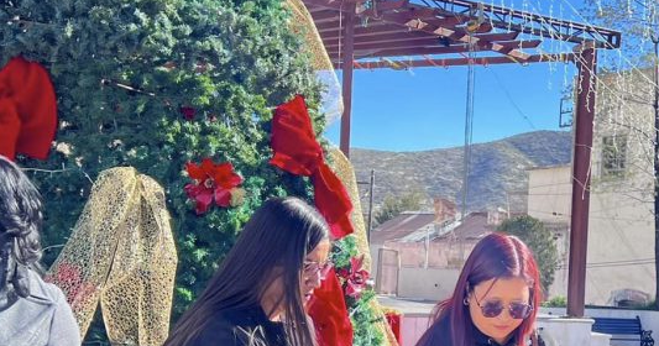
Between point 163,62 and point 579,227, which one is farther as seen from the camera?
point 579,227

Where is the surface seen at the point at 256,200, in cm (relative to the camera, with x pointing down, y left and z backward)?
(11, 28, -403)

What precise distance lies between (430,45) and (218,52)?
32.4ft

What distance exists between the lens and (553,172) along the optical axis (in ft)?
128

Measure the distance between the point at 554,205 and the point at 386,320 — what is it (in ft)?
115

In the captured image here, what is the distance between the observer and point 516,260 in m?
3.37

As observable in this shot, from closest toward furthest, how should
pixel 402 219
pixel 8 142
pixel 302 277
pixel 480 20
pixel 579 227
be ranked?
pixel 302 277, pixel 8 142, pixel 480 20, pixel 579 227, pixel 402 219

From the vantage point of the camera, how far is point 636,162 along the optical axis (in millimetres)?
26684

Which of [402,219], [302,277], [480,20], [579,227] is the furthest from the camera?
[402,219]

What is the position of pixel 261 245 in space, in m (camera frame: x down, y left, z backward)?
(0.20, 0.19, -2.80)

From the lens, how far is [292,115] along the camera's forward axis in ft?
13.5

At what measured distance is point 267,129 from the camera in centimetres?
413

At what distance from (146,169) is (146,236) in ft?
0.90

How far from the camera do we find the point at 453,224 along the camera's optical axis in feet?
198

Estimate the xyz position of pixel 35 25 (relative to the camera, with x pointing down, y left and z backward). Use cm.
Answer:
(-52, 104, -379)

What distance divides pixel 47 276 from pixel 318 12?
882 cm

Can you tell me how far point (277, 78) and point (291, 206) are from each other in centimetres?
140

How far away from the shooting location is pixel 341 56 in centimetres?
1285

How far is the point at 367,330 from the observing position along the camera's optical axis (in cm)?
446

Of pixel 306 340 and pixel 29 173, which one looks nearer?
pixel 306 340

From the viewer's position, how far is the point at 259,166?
4067mm

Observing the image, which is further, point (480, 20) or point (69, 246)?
point (480, 20)

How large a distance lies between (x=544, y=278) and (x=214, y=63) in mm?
31281
